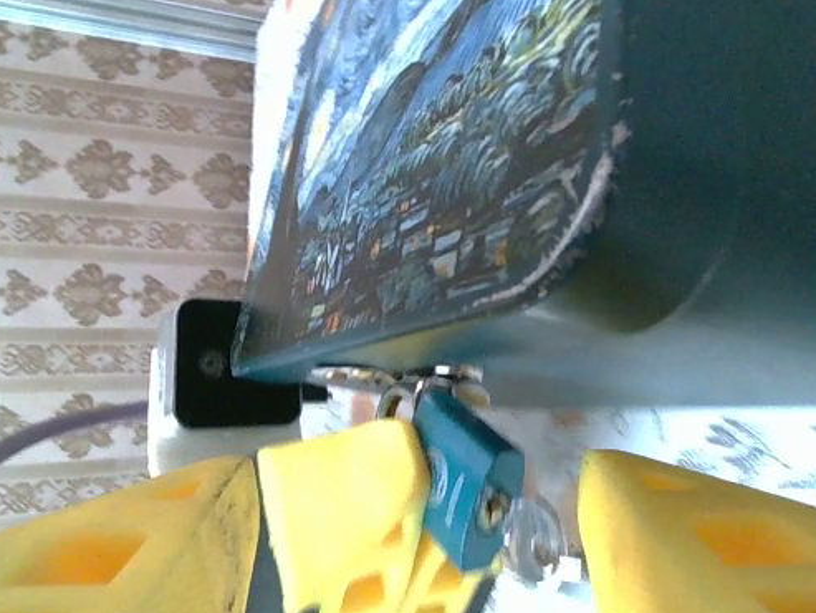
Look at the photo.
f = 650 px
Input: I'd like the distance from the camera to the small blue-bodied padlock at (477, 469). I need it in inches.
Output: 4.4
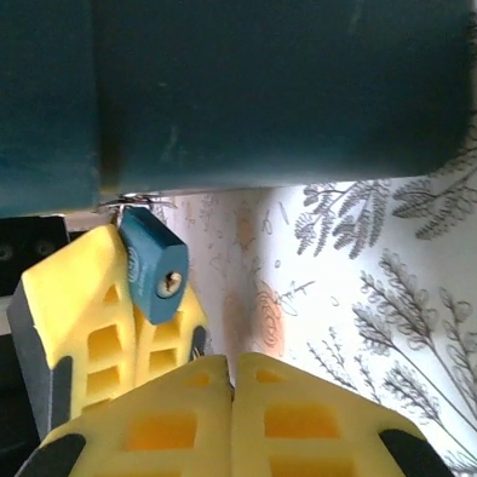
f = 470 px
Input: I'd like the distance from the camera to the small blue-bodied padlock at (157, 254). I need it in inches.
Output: 4.9
